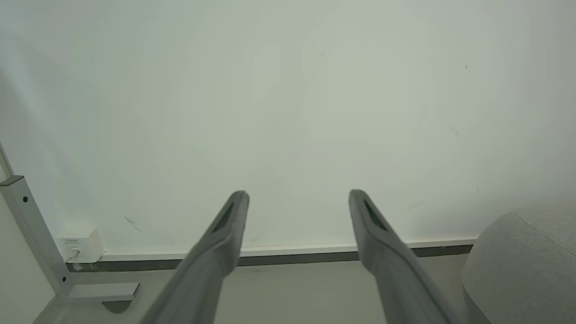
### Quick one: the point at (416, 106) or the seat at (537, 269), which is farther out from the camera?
point at (416, 106)

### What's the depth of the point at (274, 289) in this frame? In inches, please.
27.3

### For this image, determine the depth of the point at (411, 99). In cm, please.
62.0

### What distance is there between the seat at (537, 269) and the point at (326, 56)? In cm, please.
58.6

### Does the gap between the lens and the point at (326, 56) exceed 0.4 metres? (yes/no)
yes

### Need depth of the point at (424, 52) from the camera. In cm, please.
58.3

